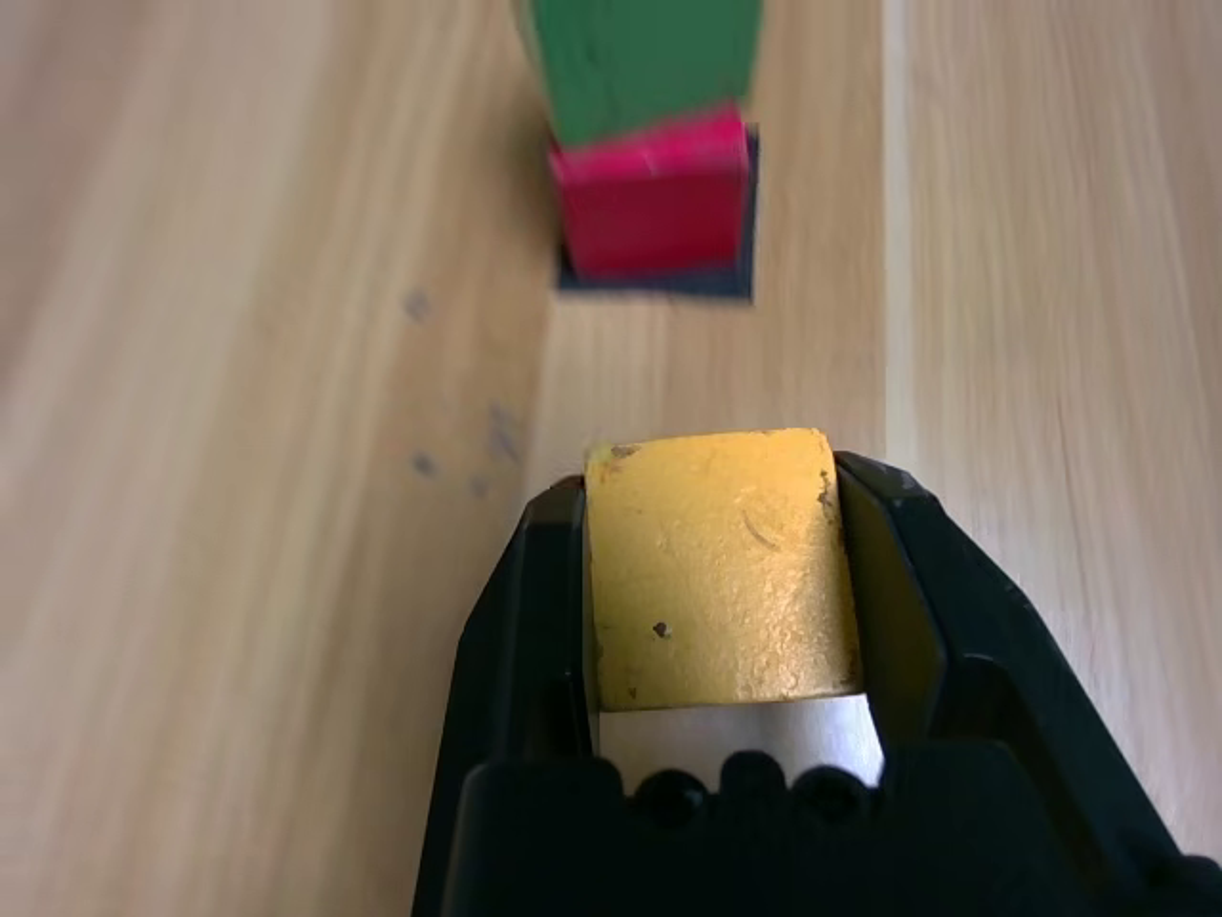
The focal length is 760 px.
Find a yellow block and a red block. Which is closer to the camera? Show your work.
Yellow block: at (718, 564), depth ≈ 11.7 cm
Red block: at (655, 199), depth ≈ 17.1 cm
Depths: 11.7 < 17.1
Closer: yellow block
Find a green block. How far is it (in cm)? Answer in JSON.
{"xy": [625, 65], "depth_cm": 14.7}
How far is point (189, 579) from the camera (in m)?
0.180
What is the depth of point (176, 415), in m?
0.193
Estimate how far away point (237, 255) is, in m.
0.207
